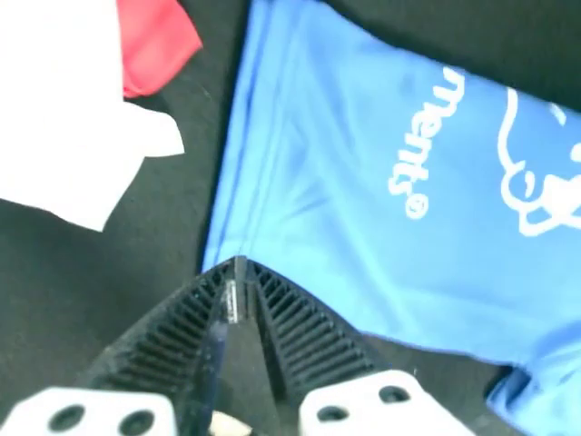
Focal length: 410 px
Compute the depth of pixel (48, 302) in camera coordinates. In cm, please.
Depth: 23.5 centimeters.

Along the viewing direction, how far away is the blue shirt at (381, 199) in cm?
Looks like 21.5 centimeters.

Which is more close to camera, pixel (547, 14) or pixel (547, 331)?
Pixel (547, 14) is the nearer one.

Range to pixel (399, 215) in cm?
I'd say 21.8 centimeters.

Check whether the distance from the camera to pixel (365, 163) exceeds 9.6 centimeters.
Yep

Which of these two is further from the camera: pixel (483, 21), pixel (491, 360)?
I think pixel (491, 360).

